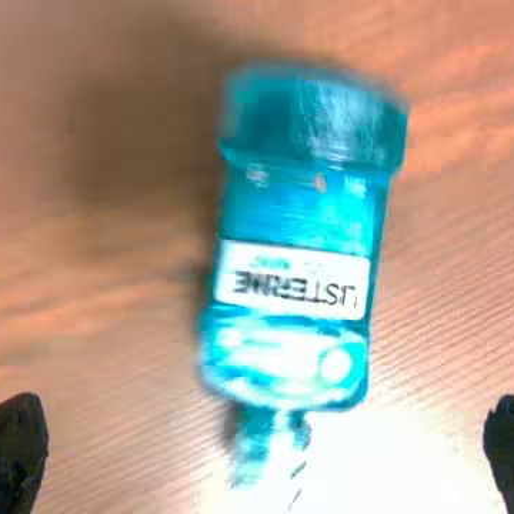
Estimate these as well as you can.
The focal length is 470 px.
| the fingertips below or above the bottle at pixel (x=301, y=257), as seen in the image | below |
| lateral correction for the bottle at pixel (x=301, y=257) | right |
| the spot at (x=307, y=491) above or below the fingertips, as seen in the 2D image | below |
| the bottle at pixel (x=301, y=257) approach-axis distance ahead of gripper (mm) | 99 |
